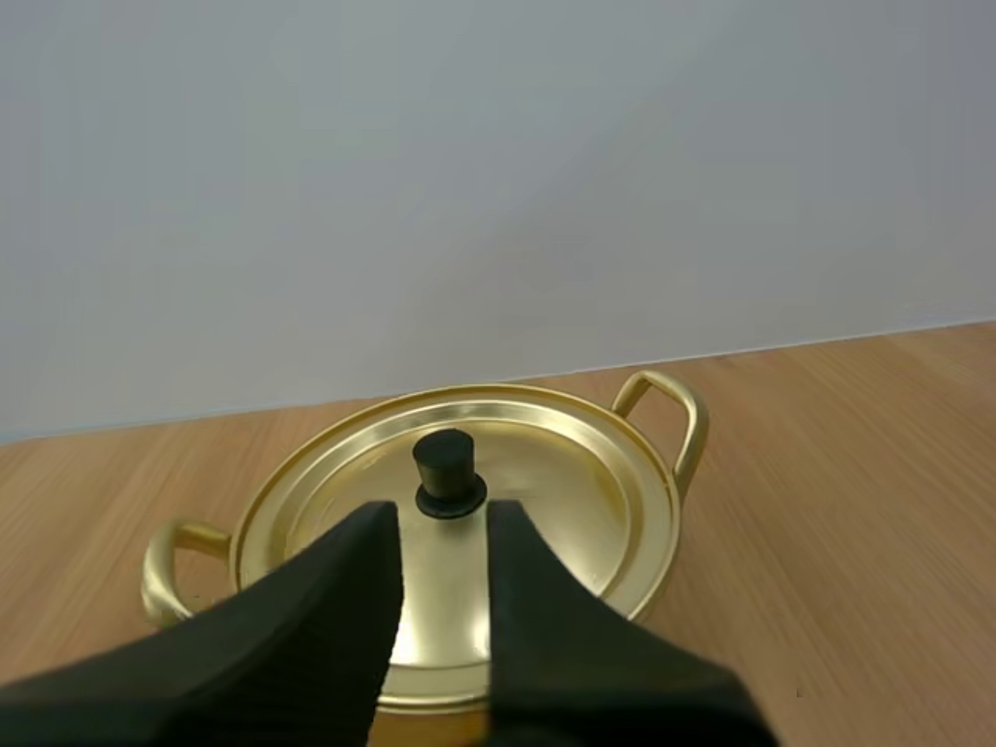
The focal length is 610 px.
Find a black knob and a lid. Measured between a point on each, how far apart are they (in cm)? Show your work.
Black knob: pixel (452, 490), depth ≈ 22.4 cm
Lid: pixel (596, 490), depth ≈ 24.4 cm
Offset in the image plane ≈ 5.6 cm
Depth offset = 24.4 − 22.4 = 2.0 cm
Straight-line distance = √(offset in the image plane² + depth offset²) = √(5.6² + 2.0²) = 5.9 cm
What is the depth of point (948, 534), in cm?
28.9
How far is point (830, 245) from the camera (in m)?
0.422
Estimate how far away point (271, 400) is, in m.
0.439
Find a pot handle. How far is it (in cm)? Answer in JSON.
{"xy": [631, 392], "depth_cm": 27.9}
